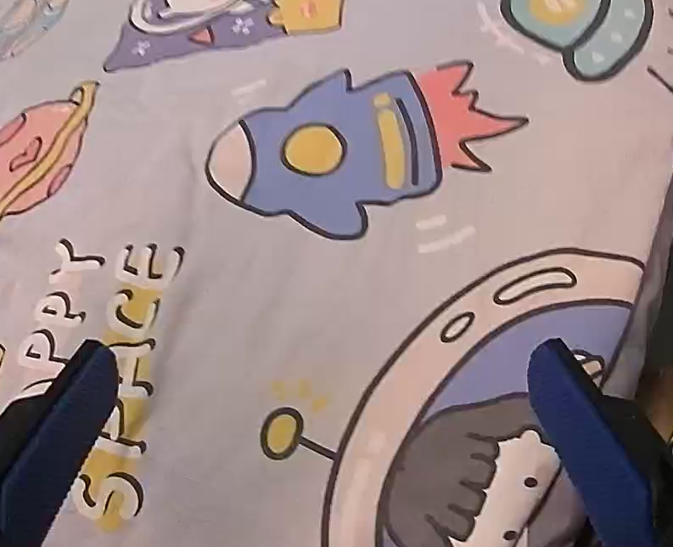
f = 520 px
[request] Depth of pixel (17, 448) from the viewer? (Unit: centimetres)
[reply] 7.7
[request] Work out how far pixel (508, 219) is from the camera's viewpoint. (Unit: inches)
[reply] 11.2
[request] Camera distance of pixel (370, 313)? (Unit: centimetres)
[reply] 27.8
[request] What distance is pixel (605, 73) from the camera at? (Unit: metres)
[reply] 0.314
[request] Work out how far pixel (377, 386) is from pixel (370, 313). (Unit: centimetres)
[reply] 4.0
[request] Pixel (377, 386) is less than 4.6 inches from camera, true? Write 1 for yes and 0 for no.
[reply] 0
